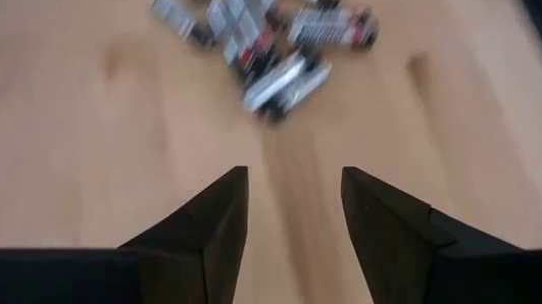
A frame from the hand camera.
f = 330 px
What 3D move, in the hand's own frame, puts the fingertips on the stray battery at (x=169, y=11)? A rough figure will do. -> left: 3 in; up: 2 in; forward: 4 in
